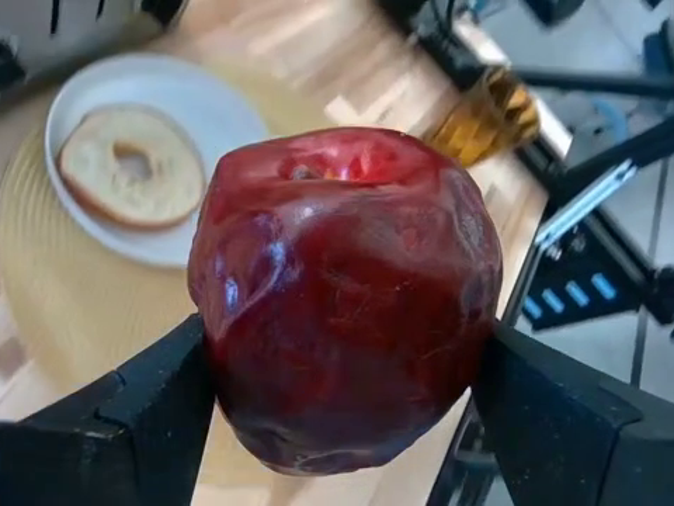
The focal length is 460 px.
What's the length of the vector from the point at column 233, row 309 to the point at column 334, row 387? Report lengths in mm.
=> 22 mm
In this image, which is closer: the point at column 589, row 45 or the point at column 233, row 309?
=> The point at column 233, row 309
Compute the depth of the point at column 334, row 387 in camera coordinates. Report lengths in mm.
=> 80 mm
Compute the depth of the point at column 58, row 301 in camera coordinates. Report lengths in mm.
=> 294 mm
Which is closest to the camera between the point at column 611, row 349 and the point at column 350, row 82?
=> The point at column 350, row 82
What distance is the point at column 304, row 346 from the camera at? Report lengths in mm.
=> 78 mm
